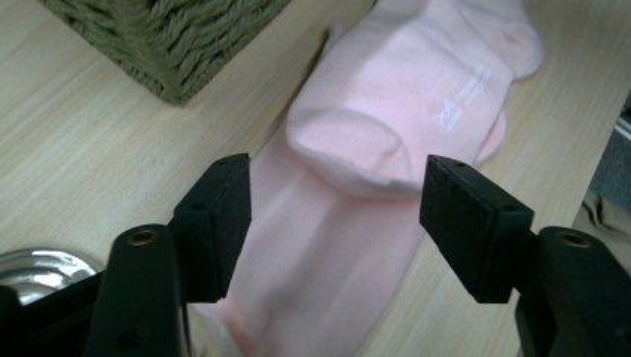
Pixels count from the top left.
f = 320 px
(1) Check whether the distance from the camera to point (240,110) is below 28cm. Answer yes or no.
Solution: Yes
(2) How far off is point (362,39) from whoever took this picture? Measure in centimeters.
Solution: About 15.1cm.
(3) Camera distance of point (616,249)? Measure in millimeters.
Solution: That's 195mm.
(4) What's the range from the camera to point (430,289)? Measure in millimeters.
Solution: Estimated at 136mm.
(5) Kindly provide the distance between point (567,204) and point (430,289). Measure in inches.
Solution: Best guess: 3.4in.
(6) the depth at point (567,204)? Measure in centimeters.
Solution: It's about 15.8cm away.
